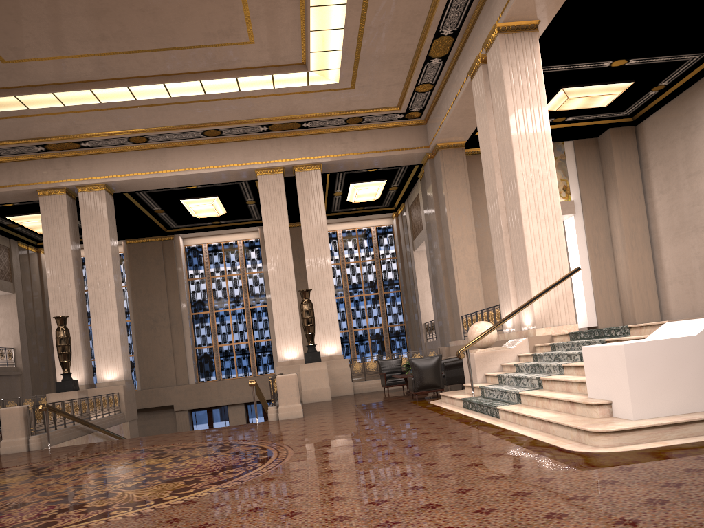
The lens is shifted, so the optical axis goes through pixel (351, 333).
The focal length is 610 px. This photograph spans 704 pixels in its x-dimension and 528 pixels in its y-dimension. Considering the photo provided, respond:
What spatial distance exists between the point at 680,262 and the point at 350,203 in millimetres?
10976

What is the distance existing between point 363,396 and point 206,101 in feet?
25.9

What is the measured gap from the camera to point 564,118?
15759 mm

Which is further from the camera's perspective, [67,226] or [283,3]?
[67,226]

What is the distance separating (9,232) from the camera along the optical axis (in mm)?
20268

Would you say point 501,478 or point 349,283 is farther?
point 349,283

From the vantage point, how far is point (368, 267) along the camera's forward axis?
2399cm

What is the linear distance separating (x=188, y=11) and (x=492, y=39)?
5428 millimetres

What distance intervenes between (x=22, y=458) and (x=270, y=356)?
1416 centimetres

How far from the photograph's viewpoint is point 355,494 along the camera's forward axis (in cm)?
431

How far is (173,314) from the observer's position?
2279 centimetres

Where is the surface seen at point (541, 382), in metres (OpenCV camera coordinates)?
(2.39, 0.62, 7.64)

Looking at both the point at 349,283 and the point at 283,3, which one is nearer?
the point at 283,3

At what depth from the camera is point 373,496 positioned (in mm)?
4180

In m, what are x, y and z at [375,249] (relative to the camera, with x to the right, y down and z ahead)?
(0.91, -3.32, 24.02)

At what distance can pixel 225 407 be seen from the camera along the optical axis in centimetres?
2295

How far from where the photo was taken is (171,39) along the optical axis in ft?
38.2

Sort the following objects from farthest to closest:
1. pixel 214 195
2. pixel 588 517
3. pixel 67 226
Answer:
pixel 214 195 > pixel 67 226 > pixel 588 517

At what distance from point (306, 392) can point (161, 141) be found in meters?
7.70

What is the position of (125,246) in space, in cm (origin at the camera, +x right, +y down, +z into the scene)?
(-854, -328, 2283)

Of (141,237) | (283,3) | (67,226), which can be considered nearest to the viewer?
(283,3)

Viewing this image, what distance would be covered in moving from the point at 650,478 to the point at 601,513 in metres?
0.81

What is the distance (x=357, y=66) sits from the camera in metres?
13.3
